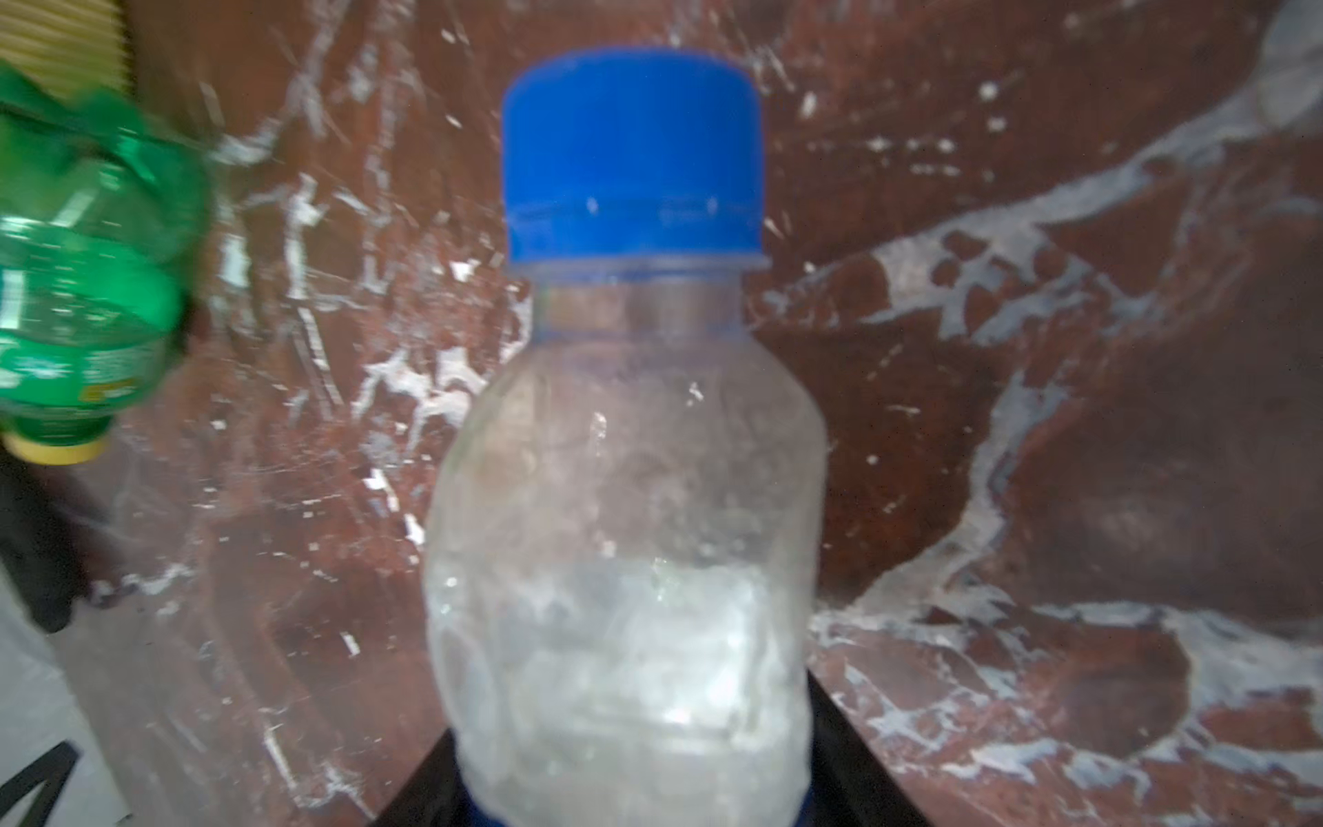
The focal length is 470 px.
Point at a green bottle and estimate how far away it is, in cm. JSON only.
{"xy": [103, 187], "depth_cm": 14.9}
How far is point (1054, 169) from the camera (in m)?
0.080
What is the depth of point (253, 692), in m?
0.271
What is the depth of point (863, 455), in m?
0.103
